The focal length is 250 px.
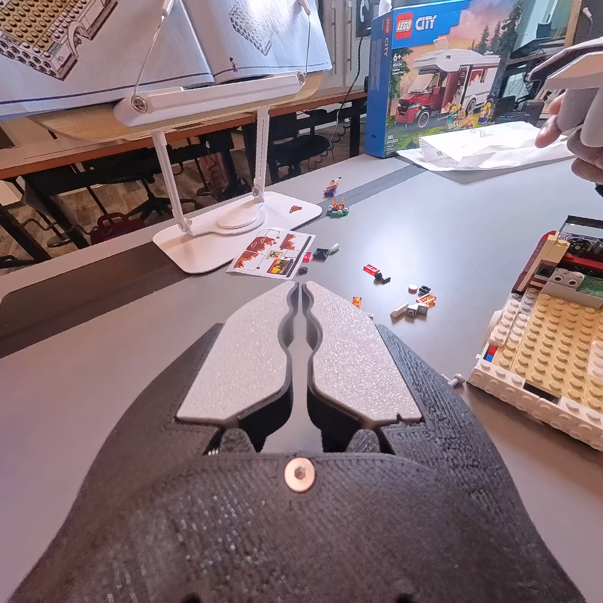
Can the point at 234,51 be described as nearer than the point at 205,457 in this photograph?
No

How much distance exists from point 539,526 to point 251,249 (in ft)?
1.04

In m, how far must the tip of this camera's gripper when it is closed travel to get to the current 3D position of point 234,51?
0.26

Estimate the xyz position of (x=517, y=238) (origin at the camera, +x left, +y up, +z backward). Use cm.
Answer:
(-24.5, 7.1, -28.6)

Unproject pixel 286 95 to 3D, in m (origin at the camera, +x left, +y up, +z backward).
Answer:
(0.018, 0.243, -0.299)

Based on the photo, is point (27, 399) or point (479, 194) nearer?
point (27, 399)

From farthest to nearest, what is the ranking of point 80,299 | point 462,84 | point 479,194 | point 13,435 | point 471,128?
point 471,128, point 462,84, point 479,194, point 80,299, point 13,435

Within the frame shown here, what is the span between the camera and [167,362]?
210 mm

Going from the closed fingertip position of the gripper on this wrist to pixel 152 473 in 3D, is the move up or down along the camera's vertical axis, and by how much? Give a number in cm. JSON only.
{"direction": "down", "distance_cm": 4.5}

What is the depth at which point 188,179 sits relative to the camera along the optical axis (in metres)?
3.23

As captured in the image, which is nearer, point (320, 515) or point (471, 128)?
point (320, 515)

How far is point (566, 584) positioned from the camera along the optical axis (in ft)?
0.13

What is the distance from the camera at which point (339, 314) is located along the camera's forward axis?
0.332ft

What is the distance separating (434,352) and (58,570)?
0.669ft

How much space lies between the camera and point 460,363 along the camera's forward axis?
0.595 feet

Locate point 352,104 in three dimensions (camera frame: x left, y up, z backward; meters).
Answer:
(-0.362, 1.388, -1.782)

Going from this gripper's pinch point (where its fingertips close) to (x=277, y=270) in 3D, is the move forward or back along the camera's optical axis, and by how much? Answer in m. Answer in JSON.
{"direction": "forward", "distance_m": 0.146}

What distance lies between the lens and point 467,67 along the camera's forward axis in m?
0.49

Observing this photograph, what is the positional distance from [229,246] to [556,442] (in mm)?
344

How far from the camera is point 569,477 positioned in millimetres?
128

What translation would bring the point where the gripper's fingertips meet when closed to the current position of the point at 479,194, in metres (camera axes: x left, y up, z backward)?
(-0.267, 0.152, -0.236)

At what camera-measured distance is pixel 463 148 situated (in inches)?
17.63

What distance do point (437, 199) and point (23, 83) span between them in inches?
17.52

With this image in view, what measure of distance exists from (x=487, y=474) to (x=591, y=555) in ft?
0.41

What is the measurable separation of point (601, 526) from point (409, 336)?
0.13 meters

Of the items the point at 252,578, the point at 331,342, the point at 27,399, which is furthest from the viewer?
the point at 27,399

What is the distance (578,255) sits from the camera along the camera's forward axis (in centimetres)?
18.8
